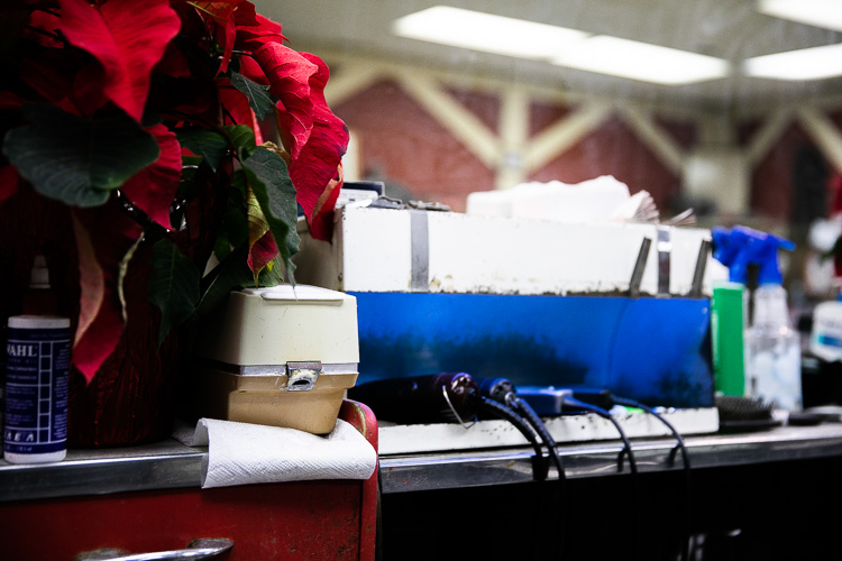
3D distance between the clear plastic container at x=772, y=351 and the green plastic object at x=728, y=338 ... 0.136 meters
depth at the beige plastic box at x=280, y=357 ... 0.988 meters
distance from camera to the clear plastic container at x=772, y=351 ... 1.525 meters
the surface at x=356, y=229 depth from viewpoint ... 1.126 meters
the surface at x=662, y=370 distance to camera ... 1.367 meters
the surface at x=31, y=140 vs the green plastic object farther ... the green plastic object
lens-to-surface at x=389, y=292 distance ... 1.144 meters
